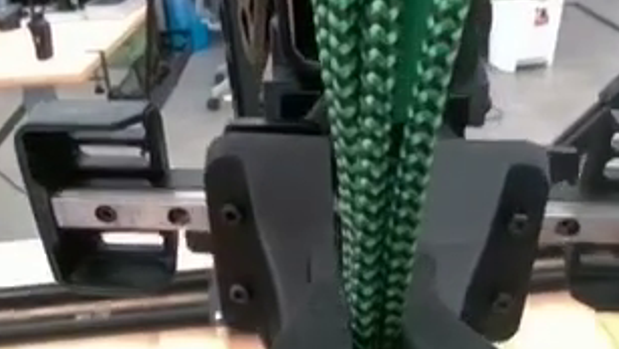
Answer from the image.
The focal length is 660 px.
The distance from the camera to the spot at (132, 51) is 199.1 centimeters.
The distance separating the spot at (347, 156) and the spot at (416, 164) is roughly 0.9 centimeters.
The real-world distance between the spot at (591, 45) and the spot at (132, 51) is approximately 314.7 centimeters.
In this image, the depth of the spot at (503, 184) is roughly 14.7 centimeters.
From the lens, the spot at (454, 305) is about 13.3 centimeters away.
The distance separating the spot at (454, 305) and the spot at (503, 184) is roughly 3.1 centimeters.
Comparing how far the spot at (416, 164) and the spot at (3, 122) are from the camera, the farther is the spot at (3, 122).
